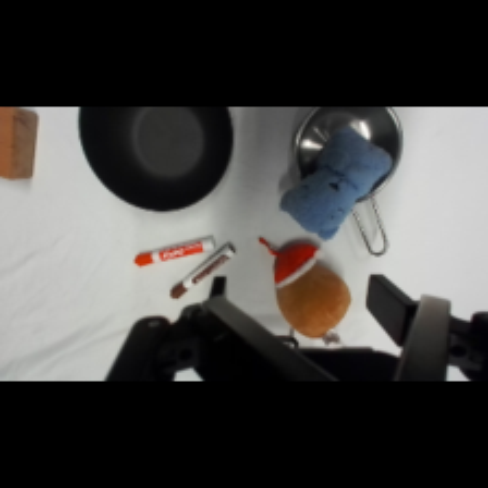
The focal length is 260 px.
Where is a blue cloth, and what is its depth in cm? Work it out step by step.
Location: (349, 166)
Endpoints: (299, 224), (370, 144)
Size in pixels = √((370 - 299)² + (224 - 144)²) = 107 px
Real size ≈ 12.8 cm
Depth = focal length × real size / size in pixels = 260 × 12.8 / 107 = 31.1 cm
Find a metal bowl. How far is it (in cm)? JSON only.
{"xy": [380, 125], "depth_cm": 33.5}
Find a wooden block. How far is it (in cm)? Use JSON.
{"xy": [18, 125], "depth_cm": 32.4}
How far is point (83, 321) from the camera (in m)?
0.436
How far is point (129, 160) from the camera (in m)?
0.355
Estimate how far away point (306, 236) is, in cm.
40.3
